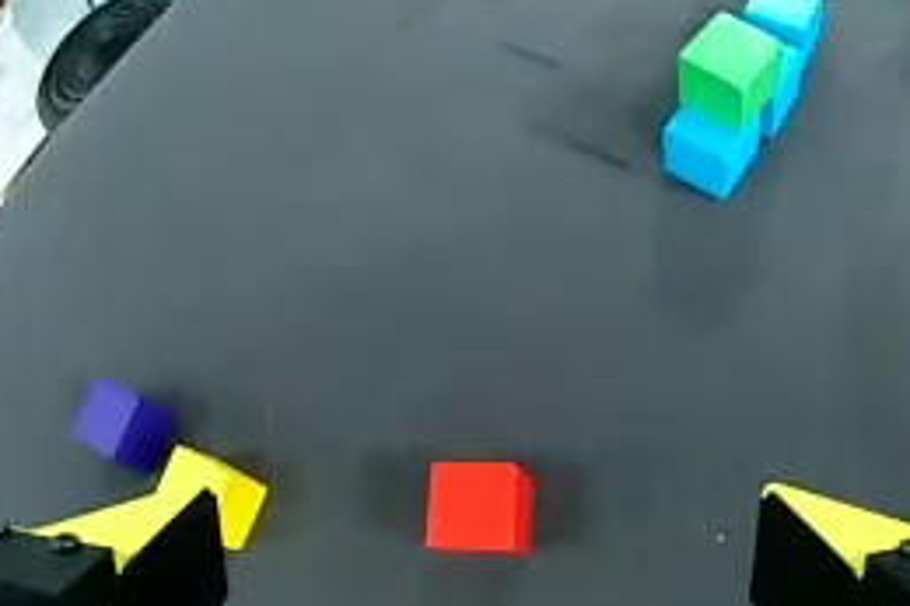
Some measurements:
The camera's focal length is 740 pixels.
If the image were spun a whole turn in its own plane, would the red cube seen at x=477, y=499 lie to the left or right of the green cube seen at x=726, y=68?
left
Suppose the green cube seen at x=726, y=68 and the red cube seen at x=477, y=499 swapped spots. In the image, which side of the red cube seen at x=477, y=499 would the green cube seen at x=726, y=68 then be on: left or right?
left
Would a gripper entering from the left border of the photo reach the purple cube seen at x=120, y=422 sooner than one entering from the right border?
yes
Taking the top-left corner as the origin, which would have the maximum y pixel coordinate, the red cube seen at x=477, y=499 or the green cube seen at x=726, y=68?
the red cube
